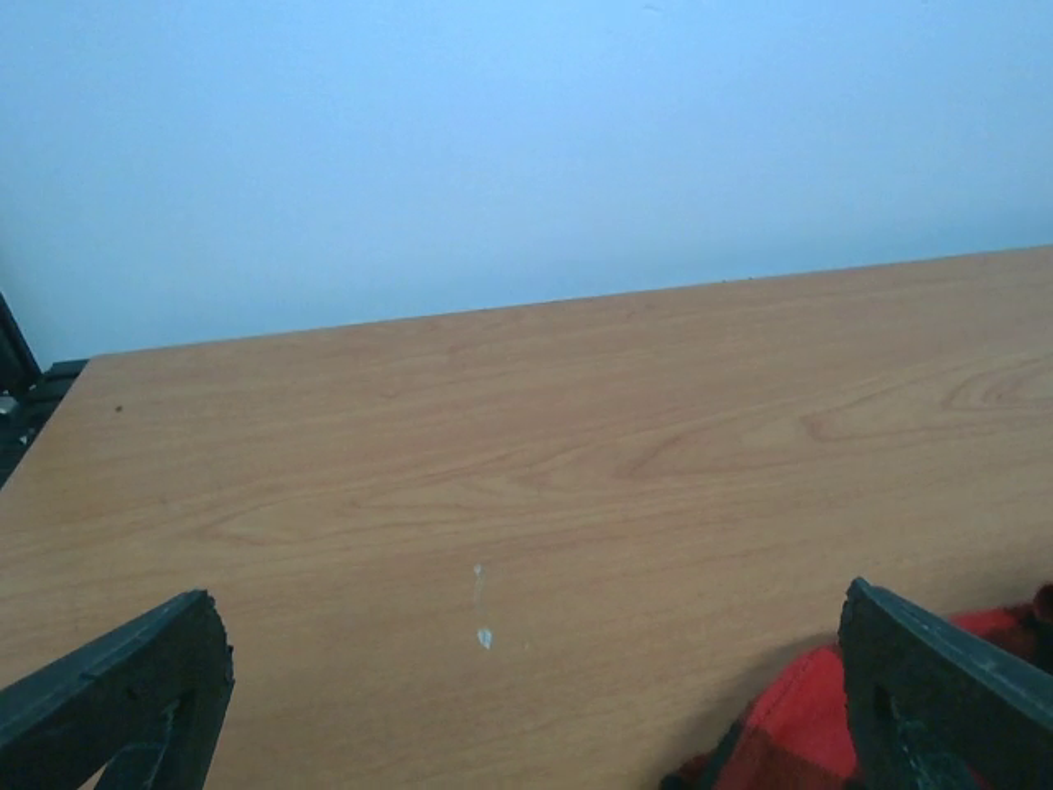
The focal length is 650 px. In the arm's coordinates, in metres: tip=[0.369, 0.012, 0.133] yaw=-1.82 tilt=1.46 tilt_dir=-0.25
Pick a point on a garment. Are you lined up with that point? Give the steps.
Garment: at (787, 741)
Spot straight below the gripper: below the image
Error right in the image: about 0.076 m
Error up in the image: about 0.048 m
Image right, in the arm's axes = (cos(yaw), sin(yaw)) = (cos(-1.82), sin(-1.82)) = (-0.247, -0.969)
Image up, in the arm's axes = (-sin(yaw), cos(yaw)) = (0.969, -0.247)
Move = error right * image right + error up * image up = 0.076 * (-0.247, -0.969) + 0.048 * (0.969, -0.247) = (0.028, -0.086) m
Target = tip + move = (0.369, 0.012) + (0.028, -0.086) = (0.397, -0.074) m
Length of the move = sqrt(0.028^2 + (-0.086)^2) = 0.090 m
Lined up (within 0.02 m)? 0.090 >= 0.02, so no
